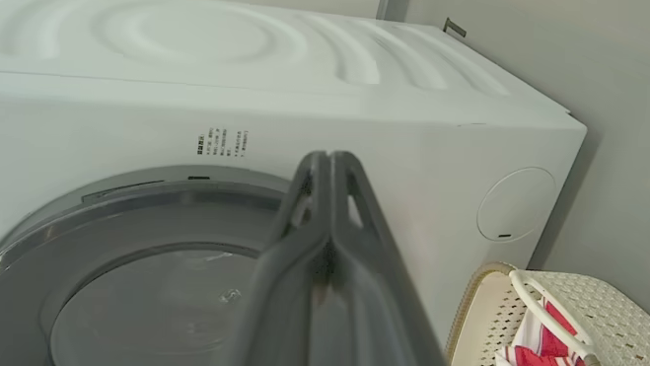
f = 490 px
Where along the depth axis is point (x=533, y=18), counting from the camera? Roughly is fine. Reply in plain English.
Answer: Maybe 20 in.
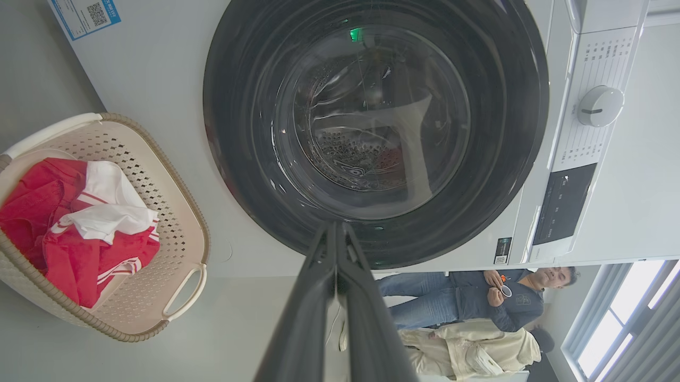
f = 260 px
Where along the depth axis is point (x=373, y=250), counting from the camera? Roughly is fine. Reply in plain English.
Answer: Maybe 16 in.
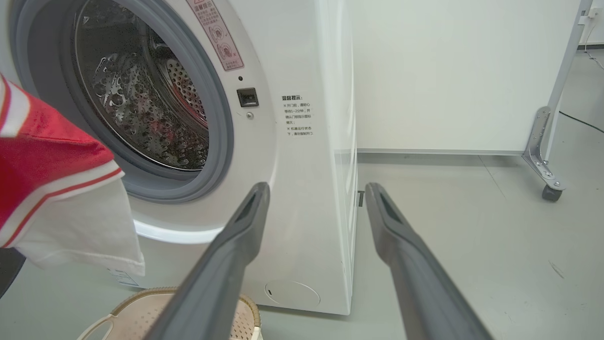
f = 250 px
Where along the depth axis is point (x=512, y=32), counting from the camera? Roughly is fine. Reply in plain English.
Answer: Maybe 22 in.
